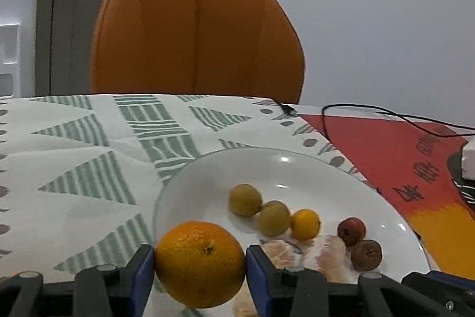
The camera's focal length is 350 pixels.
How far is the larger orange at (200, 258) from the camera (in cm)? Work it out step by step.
Actual size ≈ 3.5 cm
Opposite edges: (200, 221), (200, 308)
Apparent size = 308 - 221 = 87 px
Depth = focal length * actual size / apparent size = 350 * 3.5 / 87 = 14.1 cm
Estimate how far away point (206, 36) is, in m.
0.708
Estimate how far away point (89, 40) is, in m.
1.467
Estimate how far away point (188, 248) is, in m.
0.133
